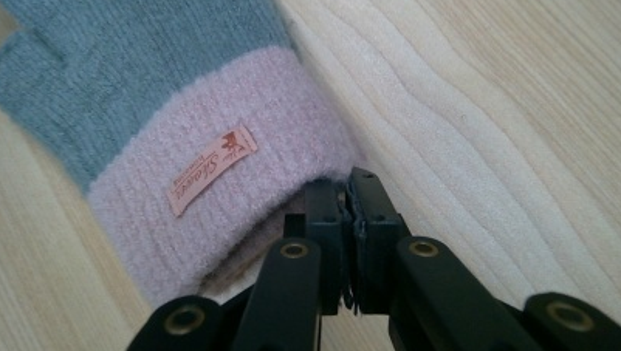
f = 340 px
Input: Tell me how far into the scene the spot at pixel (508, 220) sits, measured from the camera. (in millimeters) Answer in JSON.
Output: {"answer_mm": 131}
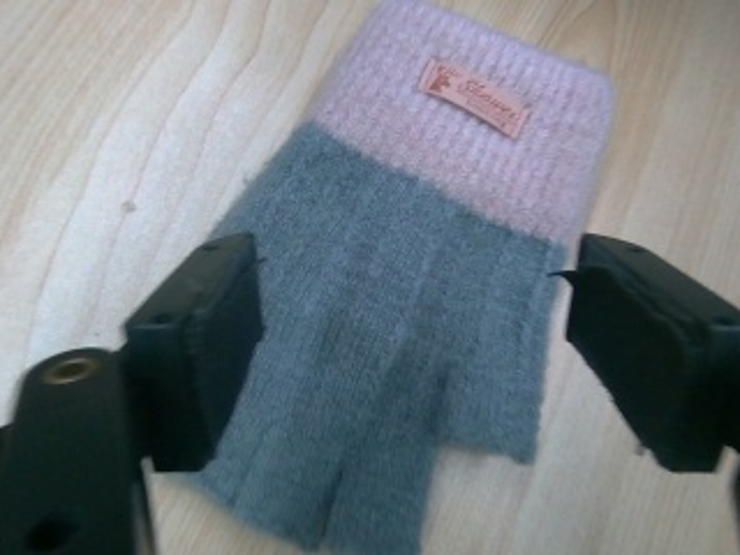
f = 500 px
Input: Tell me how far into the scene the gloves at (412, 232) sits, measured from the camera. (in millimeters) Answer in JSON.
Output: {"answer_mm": 151}
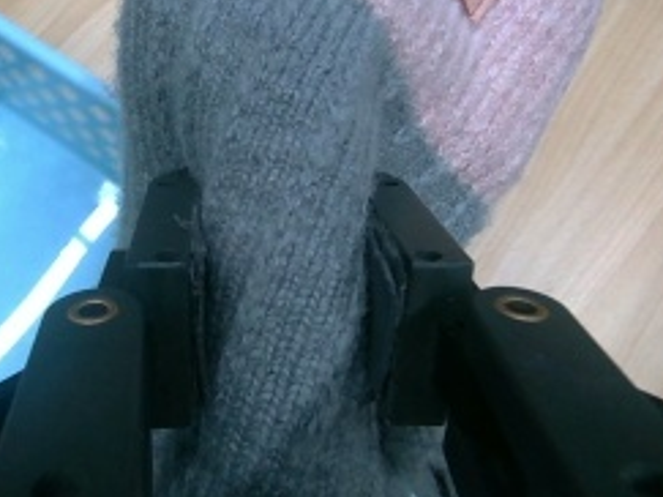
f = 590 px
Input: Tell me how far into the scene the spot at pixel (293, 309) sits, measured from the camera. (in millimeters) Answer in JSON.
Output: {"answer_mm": 85}
